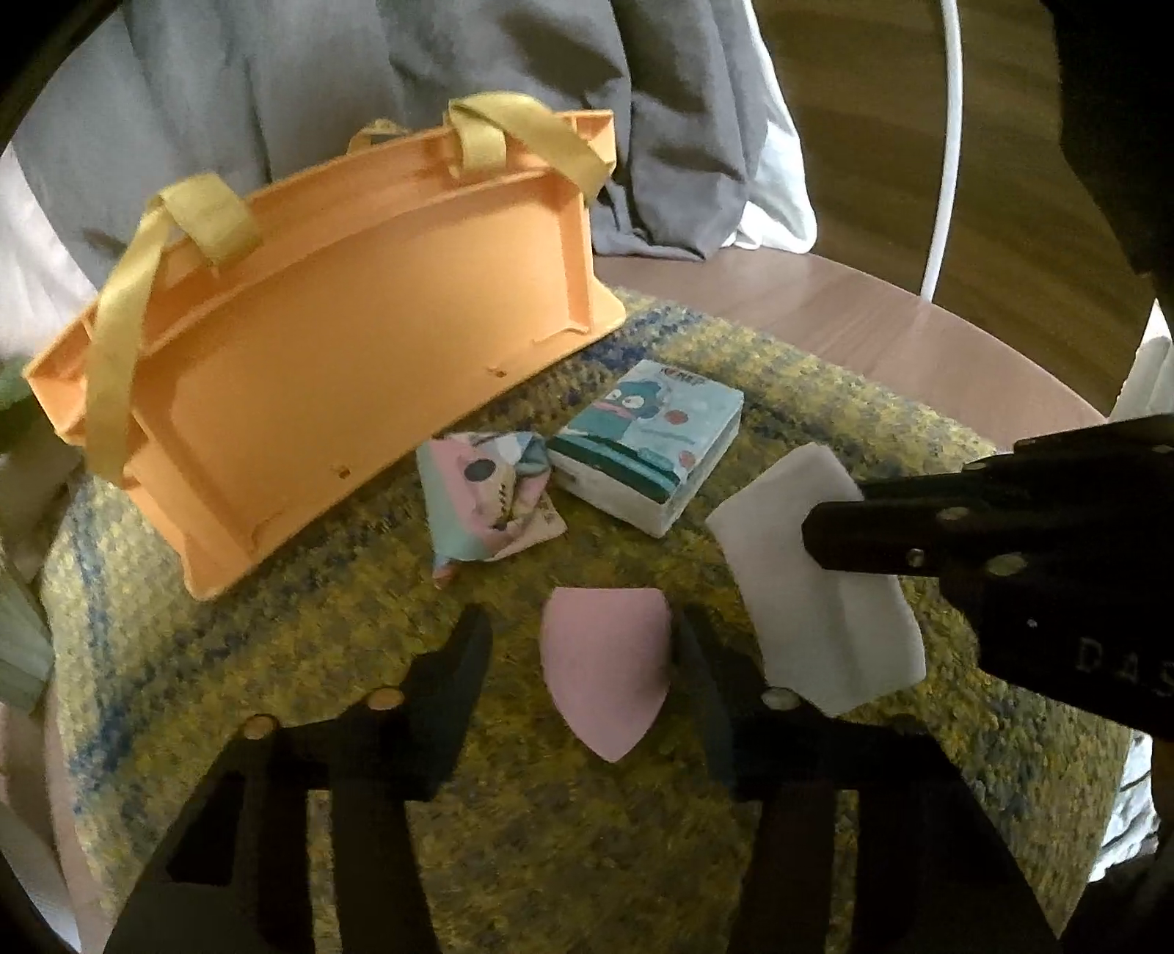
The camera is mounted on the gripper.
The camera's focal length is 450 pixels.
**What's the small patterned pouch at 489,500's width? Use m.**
0.047 m

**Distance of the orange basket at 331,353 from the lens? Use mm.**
158 mm

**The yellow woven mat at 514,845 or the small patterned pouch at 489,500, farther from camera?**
the small patterned pouch

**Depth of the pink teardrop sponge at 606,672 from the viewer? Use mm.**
109 mm

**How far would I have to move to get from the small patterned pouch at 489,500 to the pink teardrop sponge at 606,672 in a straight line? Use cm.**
6.9 cm

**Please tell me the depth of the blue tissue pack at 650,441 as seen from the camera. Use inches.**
6.3 in

